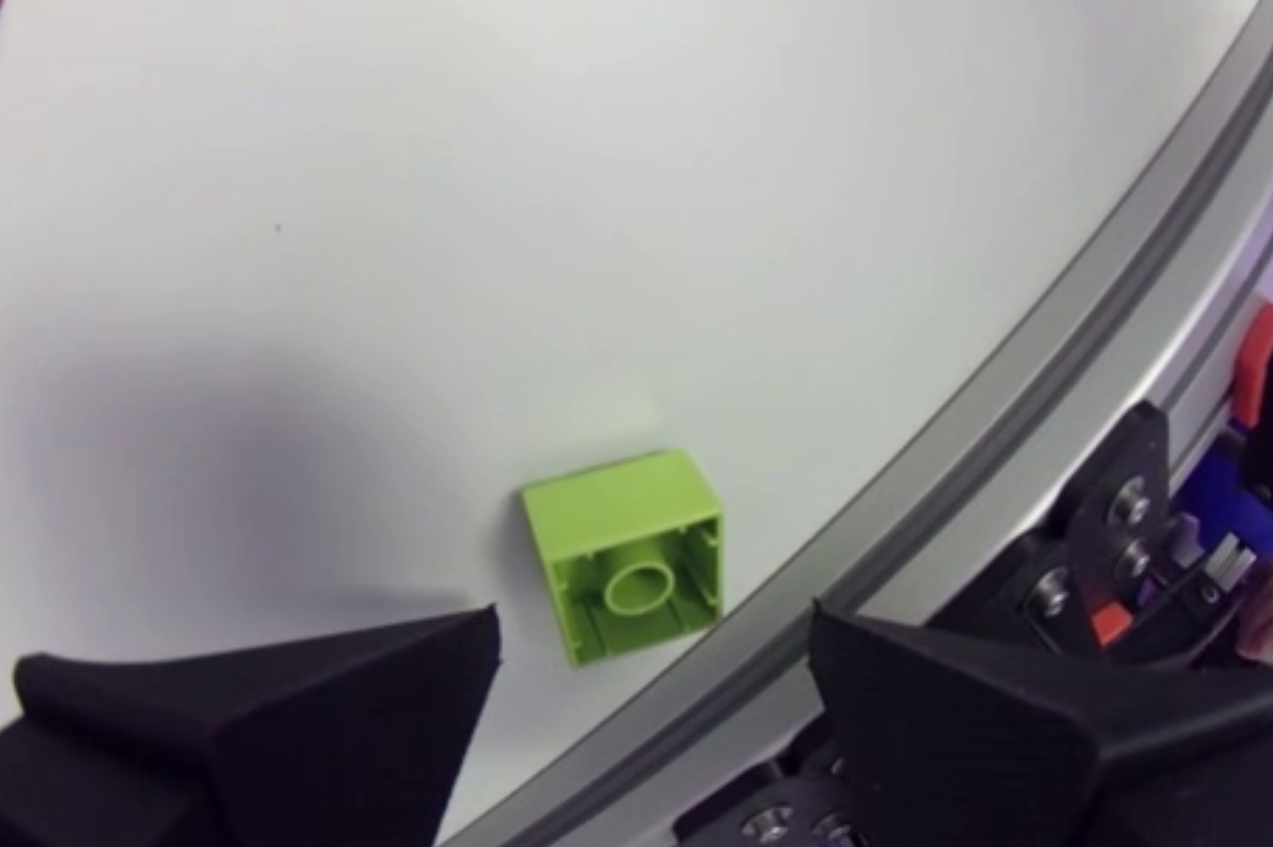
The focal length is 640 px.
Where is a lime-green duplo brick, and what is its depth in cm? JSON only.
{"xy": [626, 520], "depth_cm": 10.8}
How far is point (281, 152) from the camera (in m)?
0.071
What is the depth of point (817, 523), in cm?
15.3
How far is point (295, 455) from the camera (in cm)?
9.8
